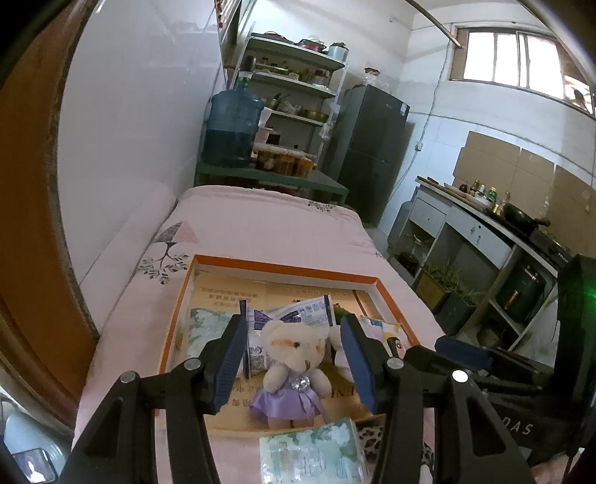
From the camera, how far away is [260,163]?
1.09 meters

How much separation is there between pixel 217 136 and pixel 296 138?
144.3 centimetres

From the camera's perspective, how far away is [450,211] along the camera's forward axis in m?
1.14

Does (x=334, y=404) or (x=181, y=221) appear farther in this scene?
(x=181, y=221)

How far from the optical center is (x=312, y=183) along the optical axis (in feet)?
3.73

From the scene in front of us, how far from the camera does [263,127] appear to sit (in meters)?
1.35

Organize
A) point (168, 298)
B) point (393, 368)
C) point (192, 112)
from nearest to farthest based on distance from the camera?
1. point (393, 368)
2. point (168, 298)
3. point (192, 112)

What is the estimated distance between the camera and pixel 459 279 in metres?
1.26

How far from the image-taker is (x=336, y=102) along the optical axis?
1.83 metres

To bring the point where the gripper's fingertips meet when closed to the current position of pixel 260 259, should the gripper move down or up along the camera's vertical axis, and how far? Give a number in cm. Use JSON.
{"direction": "up", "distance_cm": 3.5}

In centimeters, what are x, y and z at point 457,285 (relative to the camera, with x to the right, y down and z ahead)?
(104.5, 16.3, 120.3)

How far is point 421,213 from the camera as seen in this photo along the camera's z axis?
1.39m

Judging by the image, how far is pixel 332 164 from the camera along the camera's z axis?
2175 millimetres

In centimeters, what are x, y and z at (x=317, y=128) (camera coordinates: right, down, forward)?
(22.7, -136.5, 208.2)

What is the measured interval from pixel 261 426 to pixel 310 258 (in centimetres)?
32.4

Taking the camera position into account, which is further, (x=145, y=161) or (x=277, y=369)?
(x=145, y=161)

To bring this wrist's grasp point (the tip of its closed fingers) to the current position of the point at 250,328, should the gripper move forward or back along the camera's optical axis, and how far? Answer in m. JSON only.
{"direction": "forward", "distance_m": 0.082}

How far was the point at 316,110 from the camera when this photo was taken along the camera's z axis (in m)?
2.05

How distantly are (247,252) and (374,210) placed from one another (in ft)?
7.66

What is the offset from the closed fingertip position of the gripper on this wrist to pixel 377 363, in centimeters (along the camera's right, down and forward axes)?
(3.1, 0.5, -5.3)

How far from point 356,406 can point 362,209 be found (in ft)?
7.87

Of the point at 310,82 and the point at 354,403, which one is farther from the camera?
the point at 310,82

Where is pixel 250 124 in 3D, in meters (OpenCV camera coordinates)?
(-0.217, -0.659, 0.957)

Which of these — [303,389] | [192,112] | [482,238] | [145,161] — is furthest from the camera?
[482,238]

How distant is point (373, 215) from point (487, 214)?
1624mm

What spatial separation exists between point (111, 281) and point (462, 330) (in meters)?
1.51

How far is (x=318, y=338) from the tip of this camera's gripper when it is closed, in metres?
0.08
